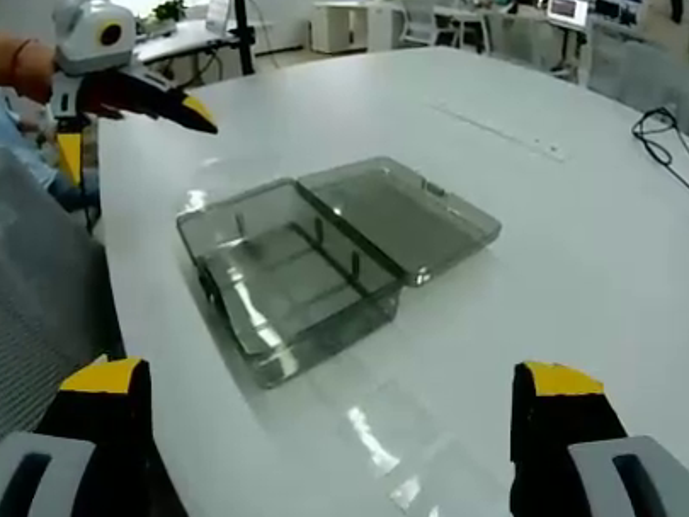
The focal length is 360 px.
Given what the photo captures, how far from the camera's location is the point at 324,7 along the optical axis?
3.94 meters

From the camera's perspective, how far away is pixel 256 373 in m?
0.20

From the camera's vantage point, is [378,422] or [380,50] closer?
[378,422]

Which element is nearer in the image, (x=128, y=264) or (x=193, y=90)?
(x=128, y=264)

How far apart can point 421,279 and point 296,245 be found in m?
0.13

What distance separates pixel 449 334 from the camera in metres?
0.25

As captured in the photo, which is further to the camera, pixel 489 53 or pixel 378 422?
pixel 489 53

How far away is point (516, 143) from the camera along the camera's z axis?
0.48m

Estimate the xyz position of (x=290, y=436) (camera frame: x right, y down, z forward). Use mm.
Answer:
(-31, 107, 195)

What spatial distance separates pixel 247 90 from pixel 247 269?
1.880 feet

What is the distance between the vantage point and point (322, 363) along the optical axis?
9.21 inches

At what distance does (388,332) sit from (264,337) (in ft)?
0.29

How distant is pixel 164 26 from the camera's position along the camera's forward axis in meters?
2.31

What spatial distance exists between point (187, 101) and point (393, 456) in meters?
0.34

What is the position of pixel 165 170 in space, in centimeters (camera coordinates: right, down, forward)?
(-24.5, -11.4, 43.8)

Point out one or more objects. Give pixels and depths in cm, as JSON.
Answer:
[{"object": "box", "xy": [317, 252], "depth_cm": 31.3}]

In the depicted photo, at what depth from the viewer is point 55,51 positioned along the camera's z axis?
214mm

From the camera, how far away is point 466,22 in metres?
3.03
